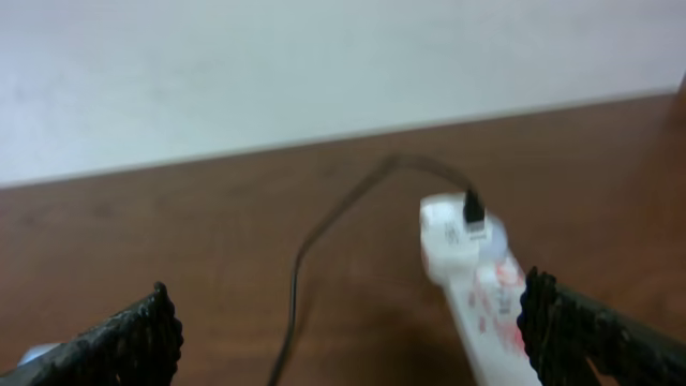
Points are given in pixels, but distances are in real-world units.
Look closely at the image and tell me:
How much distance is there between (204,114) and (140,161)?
0.484ft

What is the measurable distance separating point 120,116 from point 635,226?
0.669 metres

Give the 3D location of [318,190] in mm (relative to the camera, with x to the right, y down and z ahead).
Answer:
(-28, -1, 465)

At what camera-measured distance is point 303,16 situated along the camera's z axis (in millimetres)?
445

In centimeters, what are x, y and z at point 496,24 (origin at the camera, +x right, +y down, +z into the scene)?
(20.9, -22.2, 45.9)

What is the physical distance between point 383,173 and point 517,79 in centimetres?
24.7

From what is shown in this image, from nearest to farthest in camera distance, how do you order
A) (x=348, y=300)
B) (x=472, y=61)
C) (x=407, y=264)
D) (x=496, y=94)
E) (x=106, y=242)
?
(x=348, y=300) < (x=407, y=264) < (x=106, y=242) < (x=472, y=61) < (x=496, y=94)

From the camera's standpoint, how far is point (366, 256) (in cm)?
36.7

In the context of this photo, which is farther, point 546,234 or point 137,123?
point 137,123

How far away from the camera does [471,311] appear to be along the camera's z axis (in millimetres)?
277

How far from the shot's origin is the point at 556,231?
0.358 m

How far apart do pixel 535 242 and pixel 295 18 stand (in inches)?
15.23

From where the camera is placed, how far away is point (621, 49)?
48.6cm

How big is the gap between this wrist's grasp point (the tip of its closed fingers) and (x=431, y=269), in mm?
219

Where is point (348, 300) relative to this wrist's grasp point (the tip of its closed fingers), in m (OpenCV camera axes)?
(0.009, 0.068, 0.234)

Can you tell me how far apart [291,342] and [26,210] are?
0.503m

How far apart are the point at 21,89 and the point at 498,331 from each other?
2.176 feet

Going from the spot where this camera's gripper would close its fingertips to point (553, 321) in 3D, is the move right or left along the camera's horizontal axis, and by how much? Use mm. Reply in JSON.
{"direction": "right", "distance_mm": 47}

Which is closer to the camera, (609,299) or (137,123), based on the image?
(609,299)

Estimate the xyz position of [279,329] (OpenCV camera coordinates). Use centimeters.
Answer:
(-5.5, 12.5, 31.5)

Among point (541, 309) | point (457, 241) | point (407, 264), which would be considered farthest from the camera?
point (407, 264)

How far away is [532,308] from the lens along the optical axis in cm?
8.5

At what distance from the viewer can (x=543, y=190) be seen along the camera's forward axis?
406 millimetres

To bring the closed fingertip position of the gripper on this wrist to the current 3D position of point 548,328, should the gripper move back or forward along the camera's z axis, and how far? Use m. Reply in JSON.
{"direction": "back", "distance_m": 0.017}

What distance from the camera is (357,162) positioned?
50.5 cm

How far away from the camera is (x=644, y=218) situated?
356 mm

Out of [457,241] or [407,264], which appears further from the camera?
[407,264]
